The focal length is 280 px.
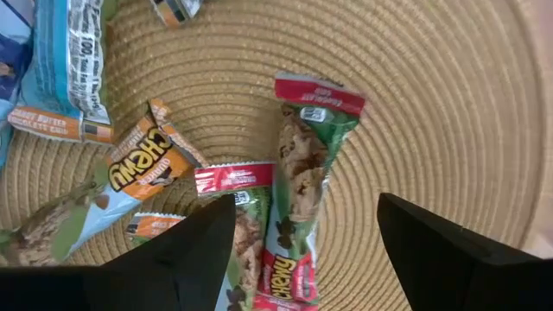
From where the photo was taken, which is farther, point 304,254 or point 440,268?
point 304,254

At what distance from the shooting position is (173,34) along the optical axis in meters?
0.131

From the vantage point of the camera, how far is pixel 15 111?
0.402 ft

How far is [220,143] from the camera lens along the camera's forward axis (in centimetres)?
14.8

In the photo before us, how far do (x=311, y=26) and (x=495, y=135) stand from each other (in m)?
0.118

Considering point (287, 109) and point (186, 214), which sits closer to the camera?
point (287, 109)

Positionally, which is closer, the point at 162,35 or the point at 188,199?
the point at 162,35

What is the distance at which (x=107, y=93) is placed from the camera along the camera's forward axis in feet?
0.453

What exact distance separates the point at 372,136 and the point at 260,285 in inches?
4.06

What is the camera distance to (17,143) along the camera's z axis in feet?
0.461

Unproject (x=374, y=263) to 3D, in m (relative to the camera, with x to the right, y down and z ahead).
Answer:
(0.059, 0.067, 0.175)

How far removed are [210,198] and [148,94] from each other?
0.062m

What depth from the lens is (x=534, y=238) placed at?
0.176 m

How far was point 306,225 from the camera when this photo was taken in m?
0.141

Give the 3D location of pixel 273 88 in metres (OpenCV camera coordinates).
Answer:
(-0.004, -0.034, 0.141)

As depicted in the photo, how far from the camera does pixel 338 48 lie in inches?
5.43

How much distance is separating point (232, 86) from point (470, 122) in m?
0.130

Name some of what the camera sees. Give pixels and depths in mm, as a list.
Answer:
- red-and-green bar (304, 164): 133 mm
